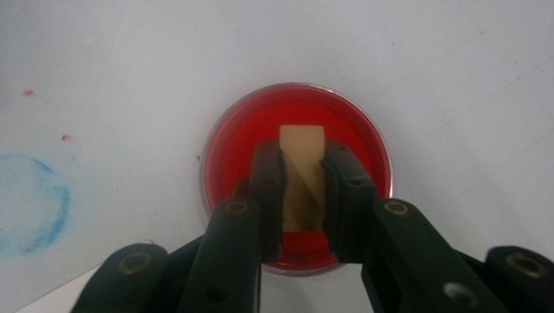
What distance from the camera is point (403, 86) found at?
142 mm

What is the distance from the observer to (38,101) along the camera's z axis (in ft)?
0.434

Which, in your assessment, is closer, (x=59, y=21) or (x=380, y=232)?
(x=380, y=232)

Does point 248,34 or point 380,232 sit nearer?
point 380,232

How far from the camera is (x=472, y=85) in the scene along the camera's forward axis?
5.68 inches

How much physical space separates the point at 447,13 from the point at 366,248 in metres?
0.145

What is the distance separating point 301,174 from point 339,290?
65mm

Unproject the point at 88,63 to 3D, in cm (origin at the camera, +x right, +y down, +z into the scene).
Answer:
(-9.2, -4.5, 13.7)

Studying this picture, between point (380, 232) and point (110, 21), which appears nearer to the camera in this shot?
point (380, 232)

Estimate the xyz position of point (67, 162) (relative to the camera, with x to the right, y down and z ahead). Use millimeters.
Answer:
(-94, 3, 127)

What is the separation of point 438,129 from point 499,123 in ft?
0.107

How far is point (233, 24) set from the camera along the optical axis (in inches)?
5.69

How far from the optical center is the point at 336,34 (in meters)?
0.146

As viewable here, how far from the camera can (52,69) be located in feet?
0.445

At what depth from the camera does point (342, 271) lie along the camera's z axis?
4.84 inches

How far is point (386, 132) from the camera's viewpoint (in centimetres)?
13.7

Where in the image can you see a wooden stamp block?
[302,170]

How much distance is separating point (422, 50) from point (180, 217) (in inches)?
5.73
